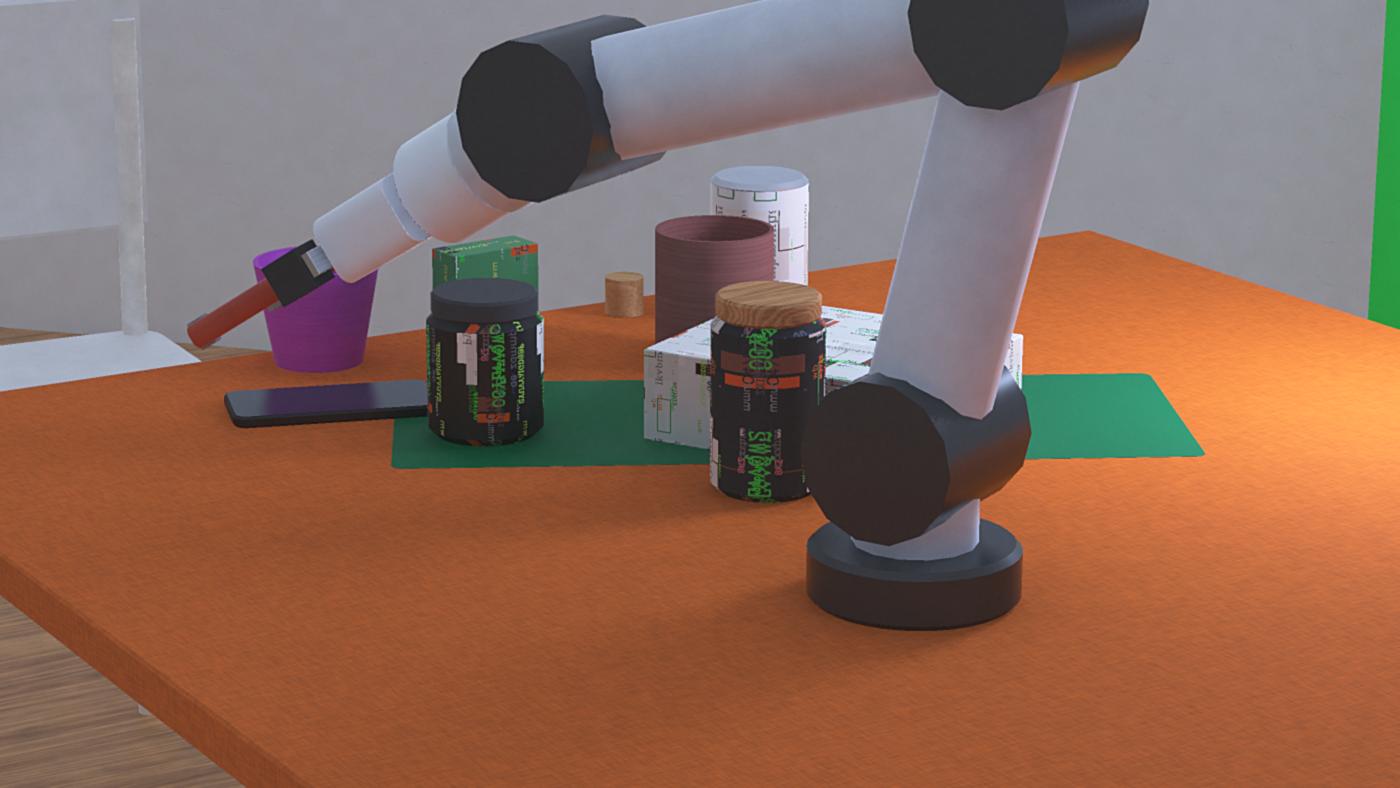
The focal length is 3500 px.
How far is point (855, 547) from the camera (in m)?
2.025
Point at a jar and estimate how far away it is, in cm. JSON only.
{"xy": [485, 362], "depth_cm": 231.3}
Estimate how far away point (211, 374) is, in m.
2.504
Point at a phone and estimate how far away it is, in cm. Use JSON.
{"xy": [327, 403], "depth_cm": 240.3}
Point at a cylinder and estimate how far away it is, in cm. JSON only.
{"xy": [624, 294], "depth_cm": 265.6}
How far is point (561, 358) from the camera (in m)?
2.550
